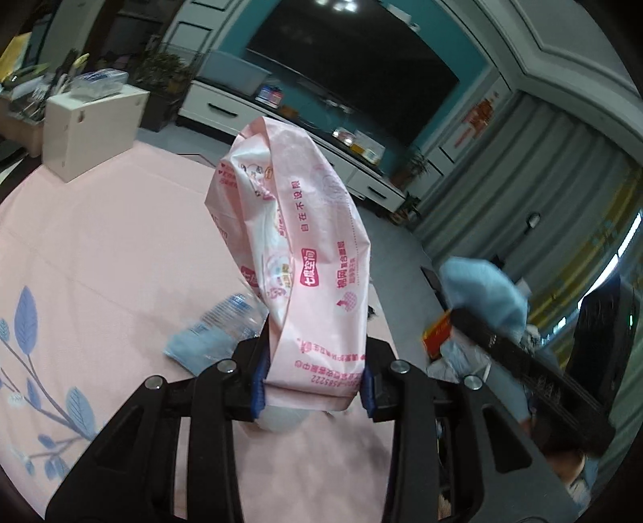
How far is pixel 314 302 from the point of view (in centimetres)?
9.3

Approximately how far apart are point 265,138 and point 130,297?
0.704ft

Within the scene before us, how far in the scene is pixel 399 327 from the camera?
1.222 metres

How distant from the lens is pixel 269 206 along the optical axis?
0.096m

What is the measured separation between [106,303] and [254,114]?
1651 mm

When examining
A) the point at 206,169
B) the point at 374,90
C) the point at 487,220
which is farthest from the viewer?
the point at 487,220

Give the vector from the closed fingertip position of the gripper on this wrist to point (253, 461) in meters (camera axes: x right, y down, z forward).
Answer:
(-0.052, 0.145, 0.030)

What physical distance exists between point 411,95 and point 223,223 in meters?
2.287

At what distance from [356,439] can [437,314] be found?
1650 millimetres

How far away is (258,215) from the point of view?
0.096 metres

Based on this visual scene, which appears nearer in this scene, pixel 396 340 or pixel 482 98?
pixel 396 340

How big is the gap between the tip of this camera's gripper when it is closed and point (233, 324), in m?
0.140

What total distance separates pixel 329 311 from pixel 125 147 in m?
0.475

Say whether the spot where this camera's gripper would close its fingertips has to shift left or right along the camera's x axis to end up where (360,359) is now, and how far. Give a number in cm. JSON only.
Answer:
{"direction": "right", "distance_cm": 1.8}

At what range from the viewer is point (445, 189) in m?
2.384

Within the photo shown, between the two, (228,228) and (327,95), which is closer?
(228,228)

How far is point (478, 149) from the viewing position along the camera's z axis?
2.044 m

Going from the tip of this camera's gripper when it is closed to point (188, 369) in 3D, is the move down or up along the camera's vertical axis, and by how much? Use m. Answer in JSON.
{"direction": "down", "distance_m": 0.068}

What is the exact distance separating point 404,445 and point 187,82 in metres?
1.971

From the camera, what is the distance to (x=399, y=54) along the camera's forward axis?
55.18 inches

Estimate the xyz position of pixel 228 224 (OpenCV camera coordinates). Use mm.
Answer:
(-36, -15, 102)

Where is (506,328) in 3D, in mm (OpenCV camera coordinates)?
(145, 51, 135)

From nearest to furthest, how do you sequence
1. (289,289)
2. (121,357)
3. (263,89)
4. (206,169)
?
(289,289) < (121,357) < (206,169) < (263,89)

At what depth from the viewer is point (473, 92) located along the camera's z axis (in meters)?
1.641

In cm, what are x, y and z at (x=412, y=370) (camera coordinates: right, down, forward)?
(3.8, 4.2, 8.0)

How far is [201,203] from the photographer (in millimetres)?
365
